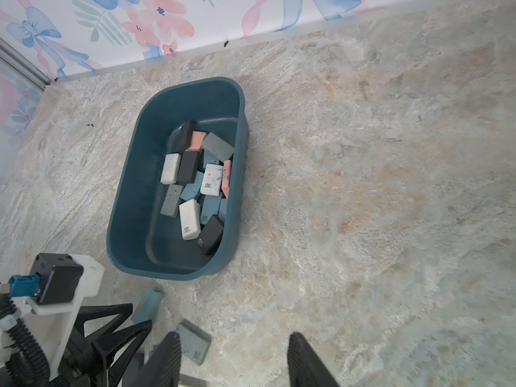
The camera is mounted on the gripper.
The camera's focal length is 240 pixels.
Q1. Would a move to the left bring the gripper in line with the white eraser @ (x=172, y=161)? (yes/no)
A1. Yes

Q2. Tell me the sideways offset of the black eraser @ (x=209, y=238) relative to the end effector. Answer in centimeters. Count right as positive.
A2. -3.4

Q3. hand lined up w/ the block eraser @ (x=188, y=208) to within 4.3 cm? (yes/no)
A3. No

